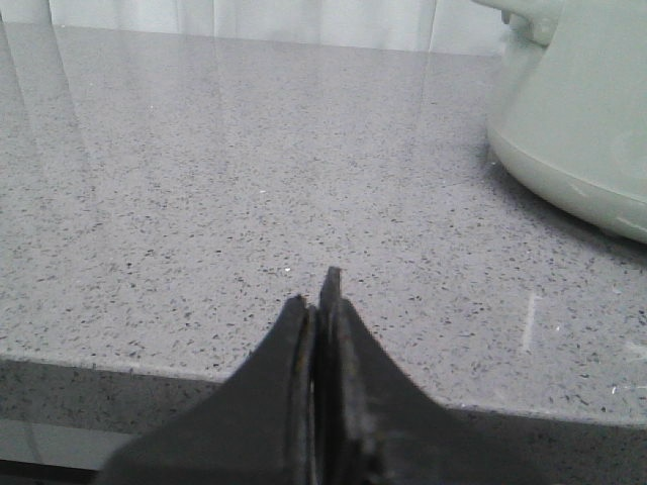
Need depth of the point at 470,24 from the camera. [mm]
Approximately 706mm.

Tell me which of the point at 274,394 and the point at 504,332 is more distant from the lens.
That's the point at 504,332.

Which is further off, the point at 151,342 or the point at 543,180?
the point at 543,180

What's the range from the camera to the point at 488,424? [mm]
Around 179mm.

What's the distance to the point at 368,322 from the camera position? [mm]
It's about 214mm away.

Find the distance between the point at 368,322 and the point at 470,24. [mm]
About 617mm apart.

